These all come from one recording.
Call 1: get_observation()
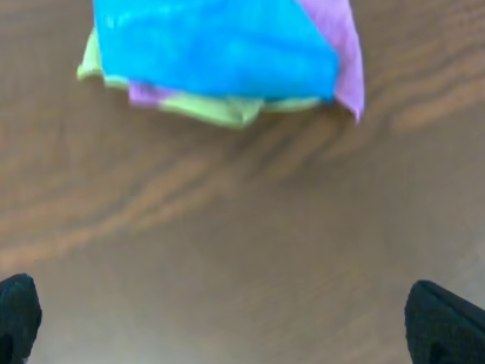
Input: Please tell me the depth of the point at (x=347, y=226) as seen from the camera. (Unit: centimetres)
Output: 29.4 cm.
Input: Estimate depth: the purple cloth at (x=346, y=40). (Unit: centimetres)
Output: 29.7 cm.
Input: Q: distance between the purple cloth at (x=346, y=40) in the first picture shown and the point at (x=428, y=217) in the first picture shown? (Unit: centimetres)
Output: 15.0 cm.
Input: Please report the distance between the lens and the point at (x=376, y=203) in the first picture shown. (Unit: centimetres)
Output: 30.0 cm.
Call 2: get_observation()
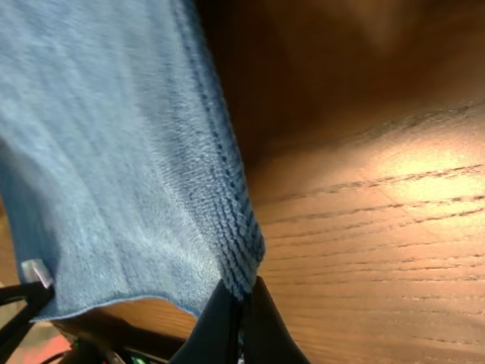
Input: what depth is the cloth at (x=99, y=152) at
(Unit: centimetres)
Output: 17.7 cm.
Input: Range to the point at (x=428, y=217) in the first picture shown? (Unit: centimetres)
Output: 30.0 cm.
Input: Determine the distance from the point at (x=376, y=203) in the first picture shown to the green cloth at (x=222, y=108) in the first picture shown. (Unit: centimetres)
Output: 14.0 cm.
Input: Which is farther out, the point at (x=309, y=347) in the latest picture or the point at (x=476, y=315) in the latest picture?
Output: The point at (x=309, y=347) in the latest picture.
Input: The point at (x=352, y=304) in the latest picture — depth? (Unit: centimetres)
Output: 14.9 cm.
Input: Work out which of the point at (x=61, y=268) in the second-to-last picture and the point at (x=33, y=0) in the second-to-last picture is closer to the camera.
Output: The point at (x=61, y=268) in the second-to-last picture.
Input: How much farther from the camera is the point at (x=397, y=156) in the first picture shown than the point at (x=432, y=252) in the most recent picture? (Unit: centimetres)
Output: 19.8 cm.
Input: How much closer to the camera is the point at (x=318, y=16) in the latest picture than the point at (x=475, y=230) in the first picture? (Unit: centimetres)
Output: 21.1 cm.
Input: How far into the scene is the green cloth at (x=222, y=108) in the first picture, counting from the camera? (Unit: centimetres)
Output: 30.0 cm.
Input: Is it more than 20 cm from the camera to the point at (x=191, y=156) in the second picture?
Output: No.
